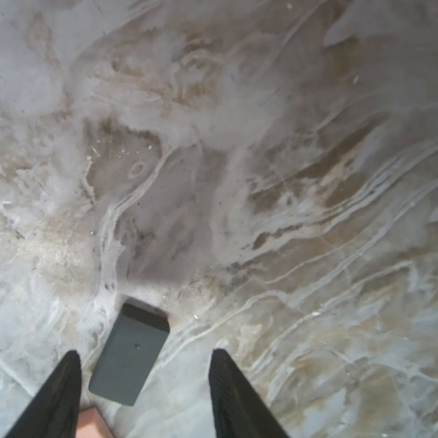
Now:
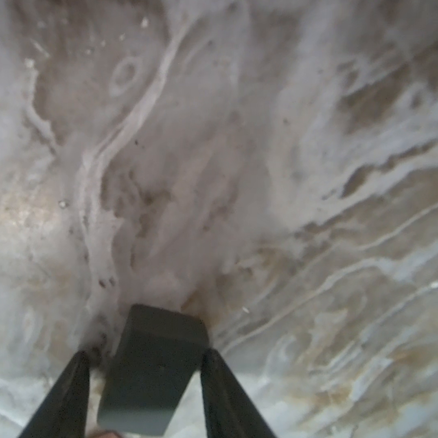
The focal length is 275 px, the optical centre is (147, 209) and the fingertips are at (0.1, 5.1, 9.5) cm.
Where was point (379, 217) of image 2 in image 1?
[276, 264]
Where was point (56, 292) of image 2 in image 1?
[76, 289]
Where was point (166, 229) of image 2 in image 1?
[150, 256]
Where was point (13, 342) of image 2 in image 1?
[40, 322]
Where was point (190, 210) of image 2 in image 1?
[165, 246]
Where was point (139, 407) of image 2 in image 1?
[119, 379]
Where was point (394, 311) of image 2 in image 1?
[291, 329]
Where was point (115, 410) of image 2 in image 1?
[101, 383]
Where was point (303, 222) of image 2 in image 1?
[231, 261]
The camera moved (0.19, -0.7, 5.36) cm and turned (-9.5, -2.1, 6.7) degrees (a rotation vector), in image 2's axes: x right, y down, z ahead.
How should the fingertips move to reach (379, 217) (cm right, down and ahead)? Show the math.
Match in image 1: (276, 264)
Lens distortion: small
Without the rotation = (276, 264) rotated by (9.5, 2.1, -6.7) degrees = (289, 202)
Shift in x = 289 - 379 = -90 px
Pixels from centre = 289 - 147 = 142 px
Depth = (focal length * move right - pixels from centre * move ahead) / shift = (275 * 0.19 - 142 * 5.36) / (-90) = (52.25 - 761.12) / (-90) = -708.87 / (-90) = 7.9 cm
Right of the camera = (x - centre x) * depth / focal length = (379 - 147) * 7.9 / 275 = 6.7 cm
Down from the camera = (y - centre y) * depth / focal length = (217 - 209) * 7.9 / 275 = 0.2 cm
From the fingertips = (right, down, depth) - fingertips = (6.7, 0.2, 7.9) - (0.1, 5.1, 9.5) = (6.6, -4.9, -1.6) cm
Between the fingers? no
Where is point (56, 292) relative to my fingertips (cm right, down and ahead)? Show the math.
Match in image 1: (76, 289)
Lens distortion: small
Without the rotation = (76, 289) rotated by (9.5, 2.1, -6.7) degrees = (96, 248)
Shift in y = 248 - 292 = -44 px
Pixels from centre = 248 - 209 = 39 px
Depth = (focal length * move down - pixels from centre * move ahead) / shift = (275 * (-0.7) - 39 * 5.36) / (-44) = (-192.5 - 209.04) / (-44) = -401.54 / (-44) = 9.1 cm
Right of the camera ≈ -3.0 cm
Down from the camera ≈ 2.6 cm
From the fingertips = (right, down, depth) - fingertips = (-3.0, 2.6, 9.1) - (0.1, 5.1, 9.5) = (-3.1, -2.5, -0.4) cm
Between the fingers? no
